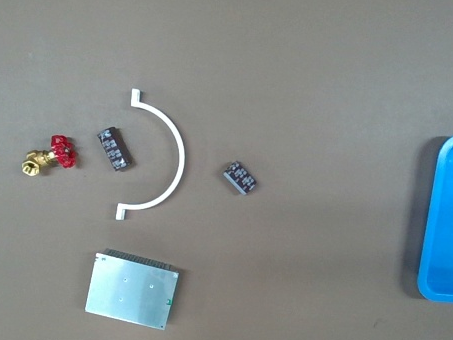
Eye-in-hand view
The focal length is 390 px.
- Is it left or right that the grey metal box near column 131, row 288 needs to move in order to be horizontally centred in the image?
A. right
B. left
- A
- Compared with 0.058 m, is the grey metal box near column 131, row 288 narrower?
A. Yes
B. No
- B
